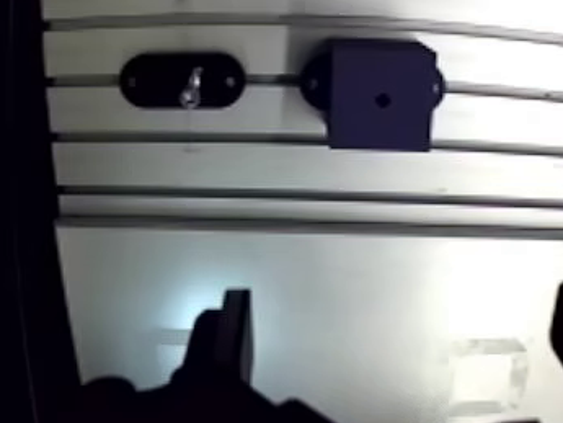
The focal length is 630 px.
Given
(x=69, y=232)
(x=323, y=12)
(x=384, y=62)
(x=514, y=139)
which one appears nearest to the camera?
(x=384, y=62)

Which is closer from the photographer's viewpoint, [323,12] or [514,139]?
[323,12]

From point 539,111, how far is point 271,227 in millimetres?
256

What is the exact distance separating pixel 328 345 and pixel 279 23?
299 mm

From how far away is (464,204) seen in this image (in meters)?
0.543

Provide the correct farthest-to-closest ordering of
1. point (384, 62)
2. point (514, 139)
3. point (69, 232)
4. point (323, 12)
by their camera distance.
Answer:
point (69, 232) > point (514, 139) > point (323, 12) > point (384, 62)

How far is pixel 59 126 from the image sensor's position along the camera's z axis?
527 millimetres

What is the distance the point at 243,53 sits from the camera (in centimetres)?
50.0

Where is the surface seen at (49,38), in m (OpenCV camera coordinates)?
(-0.198, -0.149, 0.497)

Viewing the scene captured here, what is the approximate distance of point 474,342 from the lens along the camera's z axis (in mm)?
582

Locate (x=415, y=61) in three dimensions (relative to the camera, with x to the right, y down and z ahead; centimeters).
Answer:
(9.4, -10.6, 42.8)

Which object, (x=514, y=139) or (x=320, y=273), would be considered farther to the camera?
(x=320, y=273)

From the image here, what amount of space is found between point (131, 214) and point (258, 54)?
0.602 ft

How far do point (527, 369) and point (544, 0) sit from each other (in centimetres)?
36.1

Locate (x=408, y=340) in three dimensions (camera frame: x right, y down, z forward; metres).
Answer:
(0.122, 0.123, 0.584)

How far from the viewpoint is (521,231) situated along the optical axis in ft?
1.793

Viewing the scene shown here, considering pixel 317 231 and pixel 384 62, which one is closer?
pixel 384 62

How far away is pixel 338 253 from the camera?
55.1 centimetres

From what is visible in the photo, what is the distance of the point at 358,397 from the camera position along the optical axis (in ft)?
2.009

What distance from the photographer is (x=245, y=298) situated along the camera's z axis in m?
0.163

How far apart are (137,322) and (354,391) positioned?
8.87 inches

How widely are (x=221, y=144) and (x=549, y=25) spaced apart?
29.8cm

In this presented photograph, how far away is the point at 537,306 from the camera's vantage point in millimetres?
565
